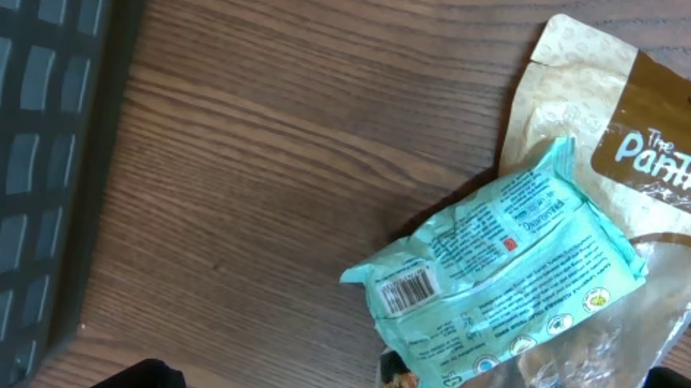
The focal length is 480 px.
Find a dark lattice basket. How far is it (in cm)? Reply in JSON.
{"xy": [38, 13], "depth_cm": 18.4}
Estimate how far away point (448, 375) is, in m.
0.22
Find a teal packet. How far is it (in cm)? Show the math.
Location: (518, 261)
Endpoints: (386, 343), (599, 212)
Apparent span = √((599 - 386)² + (343 - 212)²) = 250 px
True span ≈ 11.5 cm
Depth = focal length × true span / apparent span = 480 × 11.5 / 250 = 22.1 cm
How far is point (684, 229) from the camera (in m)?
0.21
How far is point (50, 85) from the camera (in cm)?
20.1
